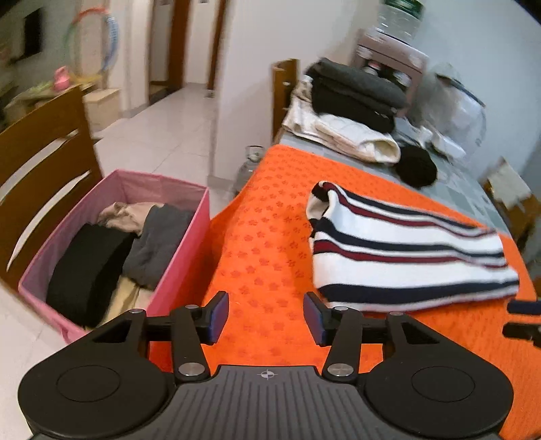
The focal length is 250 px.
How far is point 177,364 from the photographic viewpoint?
0.060 m

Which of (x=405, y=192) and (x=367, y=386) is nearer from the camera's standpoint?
(x=367, y=386)

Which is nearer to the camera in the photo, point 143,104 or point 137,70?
point 137,70

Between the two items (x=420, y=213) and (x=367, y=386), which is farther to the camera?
(x=420, y=213)

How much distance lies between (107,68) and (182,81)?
128.7 centimetres

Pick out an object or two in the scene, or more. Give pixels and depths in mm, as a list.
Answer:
- knitted sweater [406,250]: 309 mm
- orange flower-patterned cloth [271,237]: 335 mm

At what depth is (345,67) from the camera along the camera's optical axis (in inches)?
19.69

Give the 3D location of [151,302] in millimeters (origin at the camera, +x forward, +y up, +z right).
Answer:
(346, -100, -173)

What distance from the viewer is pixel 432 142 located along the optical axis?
0.760m

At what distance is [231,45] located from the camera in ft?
3.120

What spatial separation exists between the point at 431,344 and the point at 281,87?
28.97 inches

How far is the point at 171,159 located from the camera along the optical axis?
1.716 metres

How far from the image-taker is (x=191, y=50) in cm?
257.3

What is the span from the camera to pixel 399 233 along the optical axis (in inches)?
13.20

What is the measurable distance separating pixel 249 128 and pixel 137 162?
936 mm

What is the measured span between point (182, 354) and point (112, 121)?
2.743m

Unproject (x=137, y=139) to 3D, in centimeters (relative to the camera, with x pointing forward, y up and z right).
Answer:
(185.6, 82.6, -110.8)

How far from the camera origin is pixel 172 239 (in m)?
0.486
